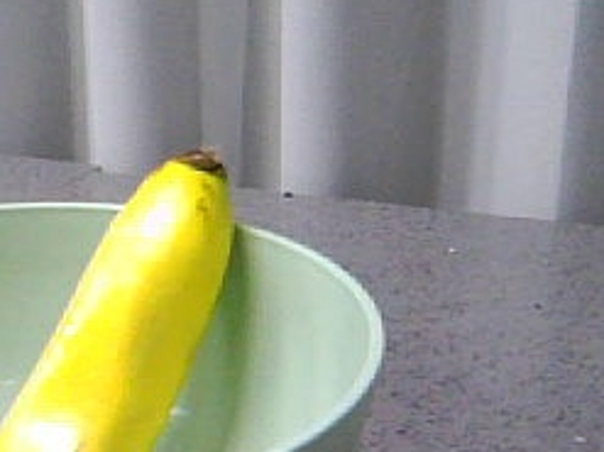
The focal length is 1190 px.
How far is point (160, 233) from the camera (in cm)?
35.6
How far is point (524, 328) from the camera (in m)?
0.533
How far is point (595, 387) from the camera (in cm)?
47.8
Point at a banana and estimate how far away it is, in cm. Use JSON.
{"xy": [81, 426], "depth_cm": 33.3}
